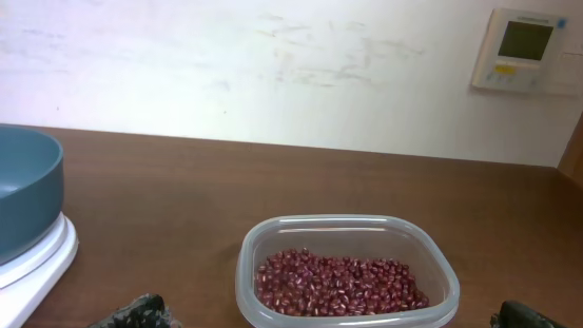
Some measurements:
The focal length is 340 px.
If the robot turns its camera a little to the right, does the scale at (32, 273) move toward the middle of the view? No
If this photo were mirrored side-to-side, on which side of centre would the scale at (32, 273) be: left or right? Right
Moving the bowl at (32, 151) away from the photo's centre by pushing: which side is the pusher on, left or right? Right
